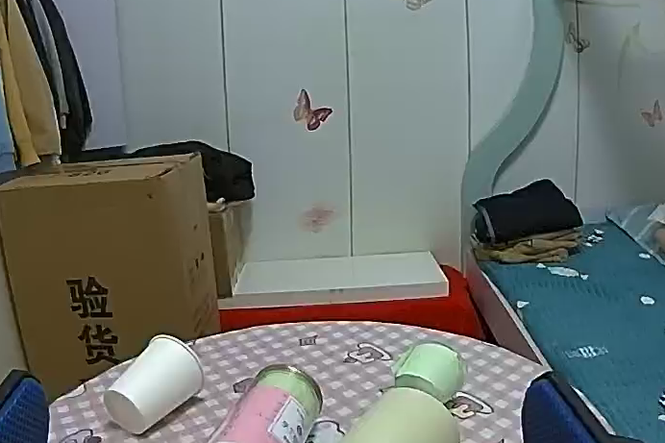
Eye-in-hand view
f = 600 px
[request] Without touching the camera, which way should the cardboard box @ (113,258) be moved sideways so that it's centred horizontally in the frame?
[reply] Right
[request] As the image shows it, is the pink-labelled tin @ (272,431) left or right of the white paper cup?
[reply] Right
[request] quick one: in the image, would the cardboard box @ (113,258) go down or up to get to the pink-labelled tin @ (272,431)?
[reply] Down
